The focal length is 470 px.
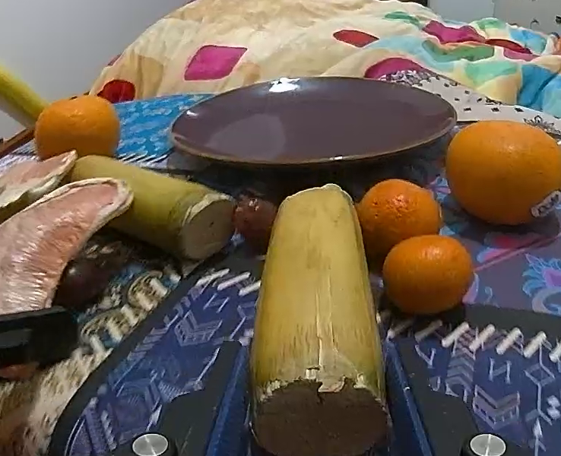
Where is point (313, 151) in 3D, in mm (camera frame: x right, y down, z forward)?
(20, -46, 282)

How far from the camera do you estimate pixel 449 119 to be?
28.0cm

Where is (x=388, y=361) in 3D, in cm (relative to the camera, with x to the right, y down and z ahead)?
(2.6, 3.3, 11.1)

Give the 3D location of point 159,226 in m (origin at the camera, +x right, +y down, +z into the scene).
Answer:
(-0.052, -0.001, 0.199)

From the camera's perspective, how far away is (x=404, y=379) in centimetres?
9.7

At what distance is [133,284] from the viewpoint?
0.20m

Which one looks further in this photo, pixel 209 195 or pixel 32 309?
pixel 209 195

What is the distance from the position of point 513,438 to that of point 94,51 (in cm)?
179.7

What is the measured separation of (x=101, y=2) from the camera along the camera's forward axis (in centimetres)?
154.1

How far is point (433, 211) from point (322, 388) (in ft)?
0.36

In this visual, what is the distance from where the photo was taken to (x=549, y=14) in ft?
4.48

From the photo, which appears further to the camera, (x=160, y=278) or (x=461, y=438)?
(x=160, y=278)

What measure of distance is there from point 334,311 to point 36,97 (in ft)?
4.99

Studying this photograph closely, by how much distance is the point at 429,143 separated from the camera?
24.7cm

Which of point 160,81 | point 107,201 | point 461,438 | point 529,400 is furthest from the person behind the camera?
point 160,81

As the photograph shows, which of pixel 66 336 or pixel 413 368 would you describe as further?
pixel 66 336

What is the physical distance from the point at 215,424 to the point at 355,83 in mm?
349

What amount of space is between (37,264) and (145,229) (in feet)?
0.18

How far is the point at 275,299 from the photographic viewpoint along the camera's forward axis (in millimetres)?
132

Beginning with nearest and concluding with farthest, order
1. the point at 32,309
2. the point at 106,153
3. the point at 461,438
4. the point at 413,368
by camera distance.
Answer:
the point at 461,438 → the point at 413,368 → the point at 32,309 → the point at 106,153

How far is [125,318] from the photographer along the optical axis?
0.18 metres

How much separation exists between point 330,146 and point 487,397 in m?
0.19

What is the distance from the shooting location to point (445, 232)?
216mm
